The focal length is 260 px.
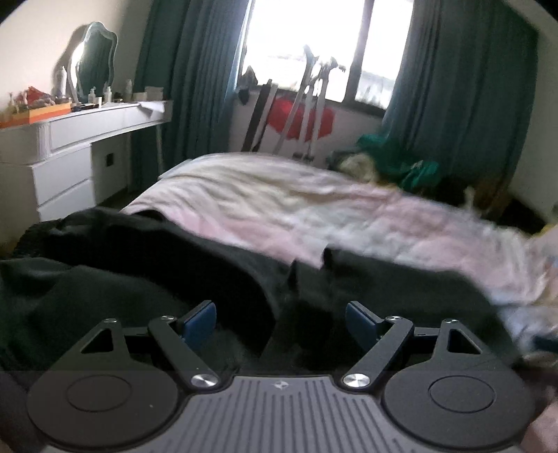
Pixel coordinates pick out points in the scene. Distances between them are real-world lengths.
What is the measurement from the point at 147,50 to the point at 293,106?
1.483 meters

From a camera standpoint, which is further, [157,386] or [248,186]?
[248,186]

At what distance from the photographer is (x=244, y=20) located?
1416 mm

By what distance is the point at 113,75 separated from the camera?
1.278m

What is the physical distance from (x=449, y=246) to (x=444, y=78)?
5.666 ft

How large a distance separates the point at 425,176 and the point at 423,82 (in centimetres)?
81.1

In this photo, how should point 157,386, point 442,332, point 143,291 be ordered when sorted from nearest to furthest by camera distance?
point 157,386
point 442,332
point 143,291

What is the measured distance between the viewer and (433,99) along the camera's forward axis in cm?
152.6

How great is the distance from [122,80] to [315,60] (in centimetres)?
148.9

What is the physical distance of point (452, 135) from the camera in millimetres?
1615

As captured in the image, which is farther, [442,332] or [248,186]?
[248,186]

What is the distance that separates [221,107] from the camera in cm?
171.7

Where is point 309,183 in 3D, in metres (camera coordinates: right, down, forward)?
(0.066, -0.156, 0.664)

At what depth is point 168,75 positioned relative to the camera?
1607 mm

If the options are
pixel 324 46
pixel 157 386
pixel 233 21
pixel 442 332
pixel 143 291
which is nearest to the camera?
pixel 157 386

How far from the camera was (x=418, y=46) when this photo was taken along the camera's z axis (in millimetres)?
1352

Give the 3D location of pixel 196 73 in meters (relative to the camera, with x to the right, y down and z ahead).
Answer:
(-0.677, -1.305, 1.615)

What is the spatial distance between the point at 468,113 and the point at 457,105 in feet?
0.368

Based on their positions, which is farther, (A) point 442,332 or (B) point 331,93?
(B) point 331,93

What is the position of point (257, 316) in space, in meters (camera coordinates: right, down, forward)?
(-0.024, 0.067, 0.229)

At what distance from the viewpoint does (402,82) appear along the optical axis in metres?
1.519

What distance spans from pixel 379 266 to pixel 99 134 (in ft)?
4.512

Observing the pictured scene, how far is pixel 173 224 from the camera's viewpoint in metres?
0.262
